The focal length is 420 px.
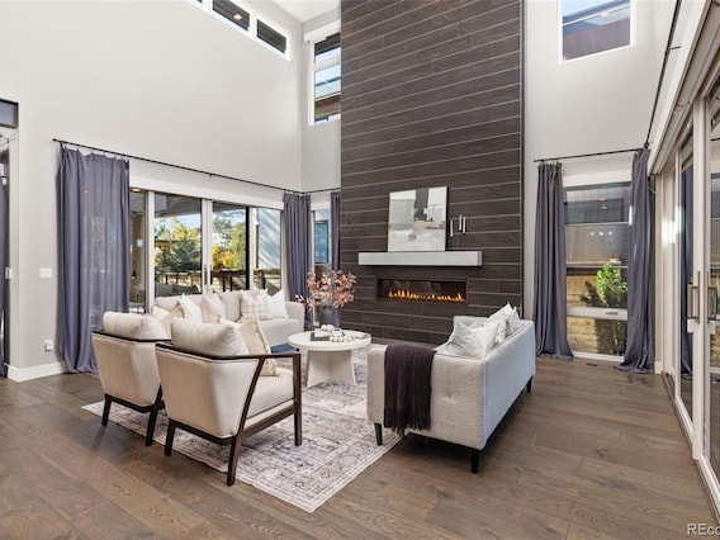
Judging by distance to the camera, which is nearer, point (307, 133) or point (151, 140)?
point (151, 140)

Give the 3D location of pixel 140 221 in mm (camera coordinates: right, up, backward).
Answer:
(-2862, 636, -5500)

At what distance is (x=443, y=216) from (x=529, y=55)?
237 cm

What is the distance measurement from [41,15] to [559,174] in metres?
6.05

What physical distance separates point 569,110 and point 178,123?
5.14 m

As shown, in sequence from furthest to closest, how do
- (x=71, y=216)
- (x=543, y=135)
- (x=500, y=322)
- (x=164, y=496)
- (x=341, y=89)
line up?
(x=341, y=89)
(x=543, y=135)
(x=71, y=216)
(x=500, y=322)
(x=164, y=496)

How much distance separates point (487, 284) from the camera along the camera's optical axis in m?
5.61

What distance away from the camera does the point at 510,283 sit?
545cm

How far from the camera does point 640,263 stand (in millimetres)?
4720

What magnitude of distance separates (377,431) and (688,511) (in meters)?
1.70

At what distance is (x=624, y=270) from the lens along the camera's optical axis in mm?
5040

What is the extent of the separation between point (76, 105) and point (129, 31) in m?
1.24

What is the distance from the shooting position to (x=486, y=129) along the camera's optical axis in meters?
5.66

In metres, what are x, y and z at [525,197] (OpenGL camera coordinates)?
(2.18, 0.96, -5.51)

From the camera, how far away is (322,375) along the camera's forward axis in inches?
165

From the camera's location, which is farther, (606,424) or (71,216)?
(71,216)

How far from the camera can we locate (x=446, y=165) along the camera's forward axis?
5950 mm

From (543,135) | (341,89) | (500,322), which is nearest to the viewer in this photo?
(500,322)

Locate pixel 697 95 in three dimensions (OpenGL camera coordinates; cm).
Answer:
(194, 100, -240)

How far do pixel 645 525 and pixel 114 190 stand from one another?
5.59 meters

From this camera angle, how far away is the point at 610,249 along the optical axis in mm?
5123

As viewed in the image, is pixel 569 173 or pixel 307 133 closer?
pixel 569 173

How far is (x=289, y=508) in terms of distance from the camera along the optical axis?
82.9 inches
